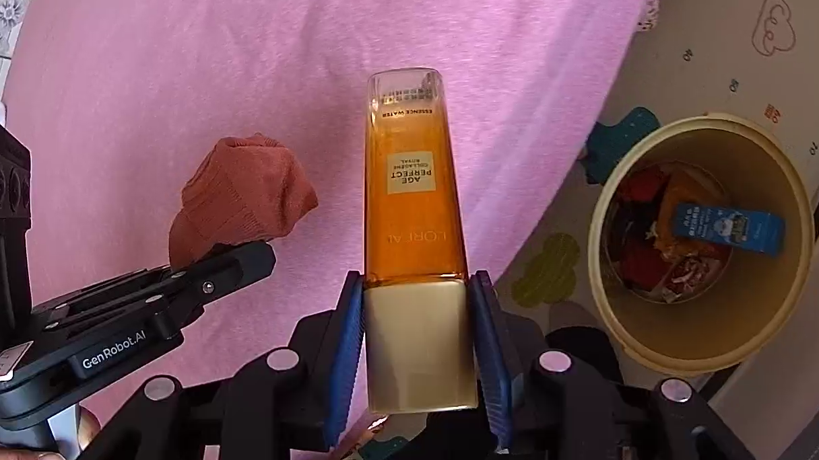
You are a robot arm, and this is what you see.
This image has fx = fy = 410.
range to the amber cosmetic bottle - 10.6 cm
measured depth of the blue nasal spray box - 38.2 cm
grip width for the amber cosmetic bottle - 2.9 cm
